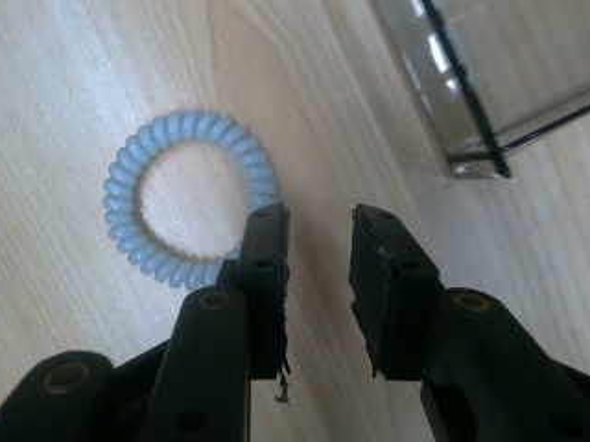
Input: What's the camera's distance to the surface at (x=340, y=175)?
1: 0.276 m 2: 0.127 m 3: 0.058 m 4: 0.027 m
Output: 2: 0.127 m
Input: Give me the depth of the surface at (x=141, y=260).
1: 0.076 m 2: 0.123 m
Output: 2: 0.123 m
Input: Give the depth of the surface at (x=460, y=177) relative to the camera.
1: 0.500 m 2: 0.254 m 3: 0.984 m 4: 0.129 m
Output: 4: 0.129 m
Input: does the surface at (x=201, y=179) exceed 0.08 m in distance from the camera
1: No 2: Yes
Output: 2: Yes
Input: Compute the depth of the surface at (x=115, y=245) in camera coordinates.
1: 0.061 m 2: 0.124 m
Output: 2: 0.124 m
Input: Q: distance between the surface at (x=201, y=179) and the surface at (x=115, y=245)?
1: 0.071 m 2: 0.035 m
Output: 2: 0.035 m
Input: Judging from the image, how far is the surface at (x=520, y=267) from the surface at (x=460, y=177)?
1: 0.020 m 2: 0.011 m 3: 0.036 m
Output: 3: 0.036 m
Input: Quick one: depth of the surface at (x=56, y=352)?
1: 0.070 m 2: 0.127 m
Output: 2: 0.127 m
